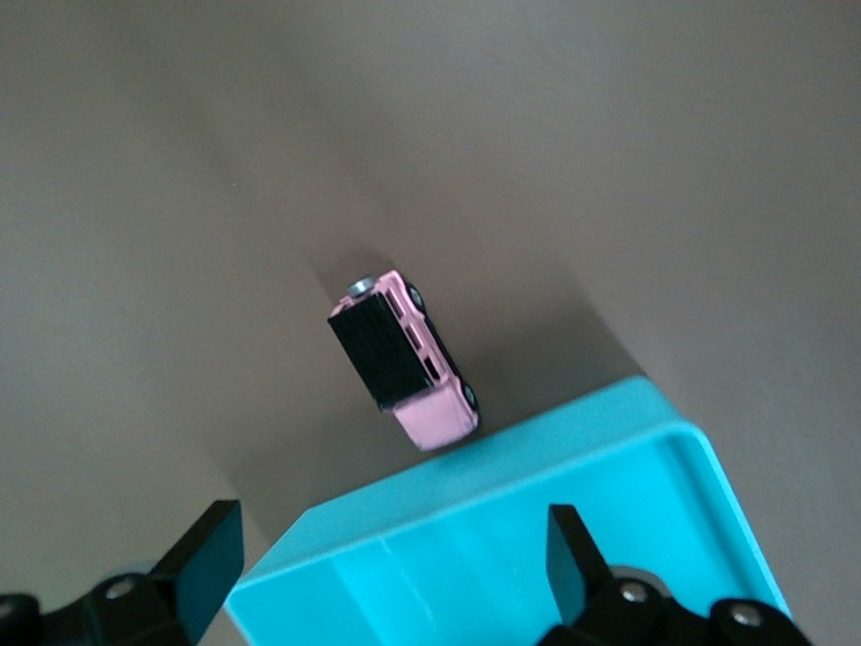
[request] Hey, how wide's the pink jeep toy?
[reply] 6.0 cm
